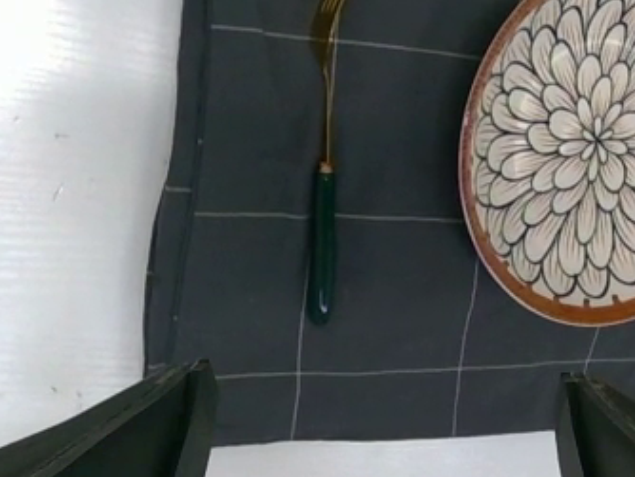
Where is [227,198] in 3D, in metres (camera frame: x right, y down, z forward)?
(-0.043, -0.019, 0.372)

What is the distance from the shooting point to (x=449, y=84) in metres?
0.394

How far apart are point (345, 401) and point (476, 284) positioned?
0.332ft

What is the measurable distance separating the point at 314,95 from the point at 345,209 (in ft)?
0.196

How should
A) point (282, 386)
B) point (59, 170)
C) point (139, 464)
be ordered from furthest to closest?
1. point (282, 386)
2. point (59, 170)
3. point (139, 464)

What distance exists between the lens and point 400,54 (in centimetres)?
38.3

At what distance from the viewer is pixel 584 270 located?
432 millimetres

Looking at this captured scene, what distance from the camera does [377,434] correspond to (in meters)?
0.429

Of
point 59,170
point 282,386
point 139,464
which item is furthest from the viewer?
point 282,386

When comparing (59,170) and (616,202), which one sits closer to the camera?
(59,170)

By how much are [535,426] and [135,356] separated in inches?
9.86

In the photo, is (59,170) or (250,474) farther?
(250,474)

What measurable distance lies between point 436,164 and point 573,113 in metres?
0.087

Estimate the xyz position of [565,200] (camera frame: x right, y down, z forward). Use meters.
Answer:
(0.145, -0.022, 0.426)

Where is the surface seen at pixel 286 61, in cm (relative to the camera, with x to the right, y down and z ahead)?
(-1.4, -8.3, 36.7)

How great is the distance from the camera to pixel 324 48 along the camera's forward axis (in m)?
0.371

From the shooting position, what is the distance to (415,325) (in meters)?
0.421

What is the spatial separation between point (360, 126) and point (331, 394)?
0.485ft

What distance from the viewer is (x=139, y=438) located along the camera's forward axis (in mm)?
120

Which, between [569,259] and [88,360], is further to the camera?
[569,259]

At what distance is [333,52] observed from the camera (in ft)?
1.223

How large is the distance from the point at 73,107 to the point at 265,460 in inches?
8.39

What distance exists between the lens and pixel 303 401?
0.412 metres
